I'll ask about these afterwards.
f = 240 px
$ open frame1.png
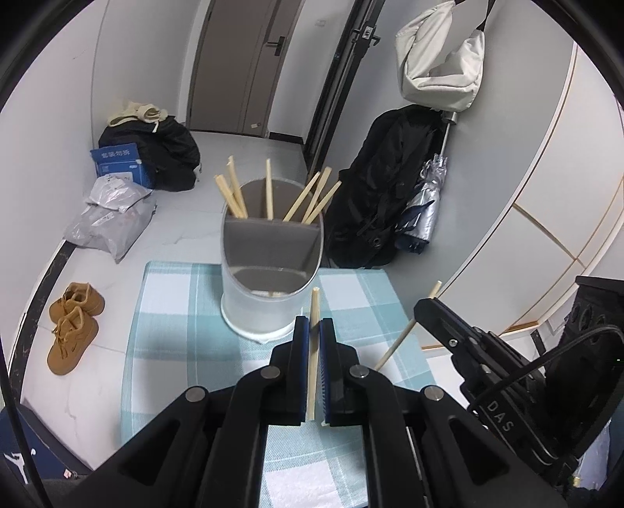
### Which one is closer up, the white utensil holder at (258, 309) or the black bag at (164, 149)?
The white utensil holder.

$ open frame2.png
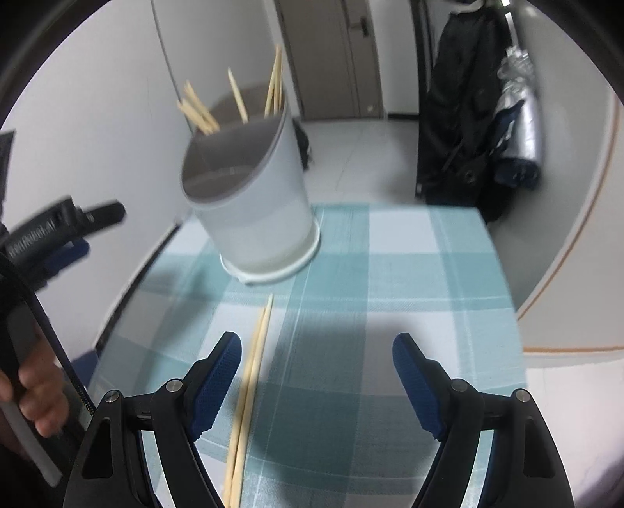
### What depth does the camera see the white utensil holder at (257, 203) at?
173 millimeters.

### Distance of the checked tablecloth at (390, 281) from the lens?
215 millimeters.

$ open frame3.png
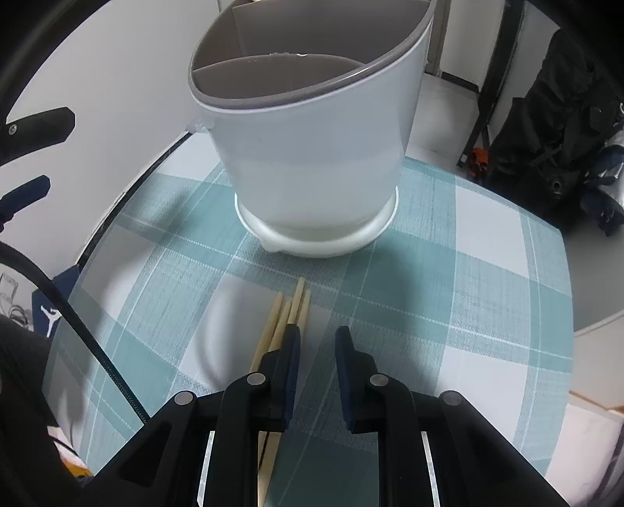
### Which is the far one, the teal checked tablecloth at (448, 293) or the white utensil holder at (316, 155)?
The teal checked tablecloth.

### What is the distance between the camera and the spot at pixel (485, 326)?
126 millimeters.

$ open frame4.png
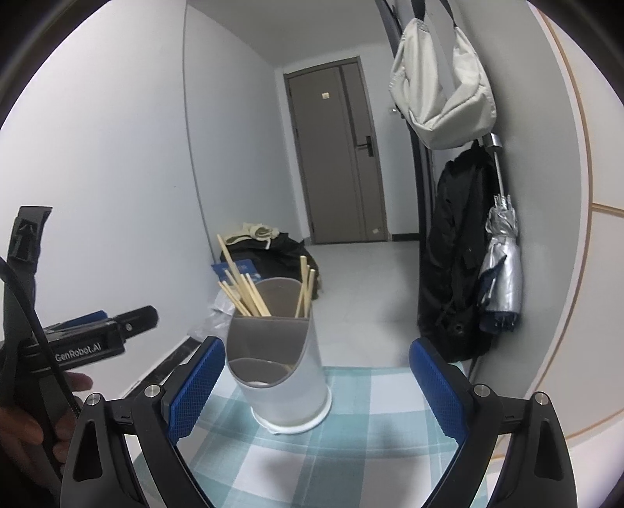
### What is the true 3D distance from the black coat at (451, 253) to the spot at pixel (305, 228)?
2367 millimeters.

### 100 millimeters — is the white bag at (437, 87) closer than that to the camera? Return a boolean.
False

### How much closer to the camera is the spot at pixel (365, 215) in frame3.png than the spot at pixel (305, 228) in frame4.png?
2537 millimeters.

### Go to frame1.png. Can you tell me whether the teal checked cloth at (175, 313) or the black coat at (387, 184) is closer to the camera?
The teal checked cloth.

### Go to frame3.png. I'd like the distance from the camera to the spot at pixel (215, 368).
121 millimeters.

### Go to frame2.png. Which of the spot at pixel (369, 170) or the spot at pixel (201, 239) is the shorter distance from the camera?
The spot at pixel (201, 239).

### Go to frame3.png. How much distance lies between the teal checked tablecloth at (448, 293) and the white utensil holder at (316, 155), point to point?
117 millimeters.

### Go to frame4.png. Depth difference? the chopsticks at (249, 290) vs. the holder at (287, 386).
71 millimeters.

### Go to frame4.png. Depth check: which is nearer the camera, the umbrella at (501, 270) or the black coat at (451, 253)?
The umbrella.

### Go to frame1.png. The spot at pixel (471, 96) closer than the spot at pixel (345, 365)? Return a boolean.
False

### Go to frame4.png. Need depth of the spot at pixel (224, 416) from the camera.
289 millimeters.

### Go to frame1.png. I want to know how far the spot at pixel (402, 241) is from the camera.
504 millimeters.

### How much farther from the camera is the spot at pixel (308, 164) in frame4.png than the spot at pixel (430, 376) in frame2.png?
2313 millimeters.

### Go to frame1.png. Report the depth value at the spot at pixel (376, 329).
371 millimeters.

